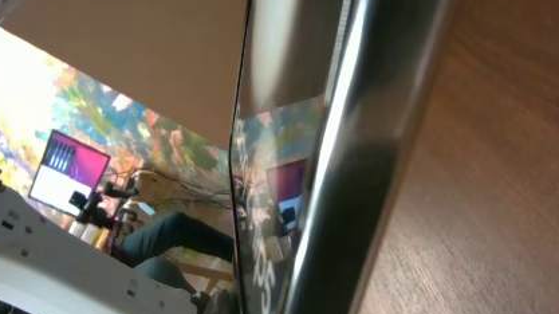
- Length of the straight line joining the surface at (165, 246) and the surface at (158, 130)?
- 888 millimeters.
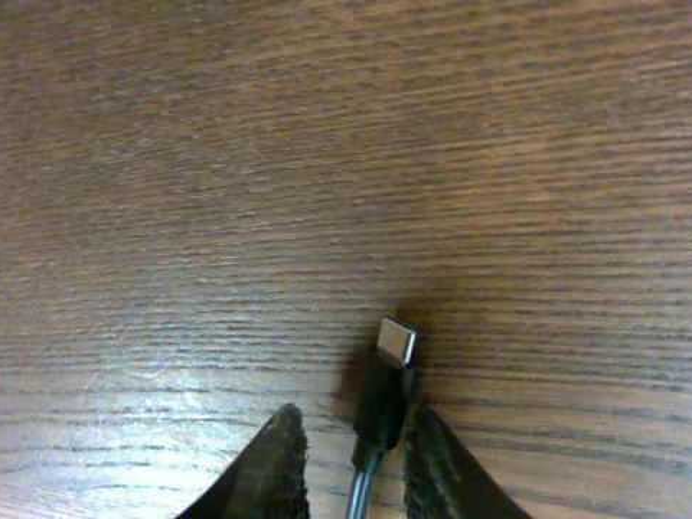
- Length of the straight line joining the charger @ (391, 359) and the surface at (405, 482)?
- 30 millimeters.
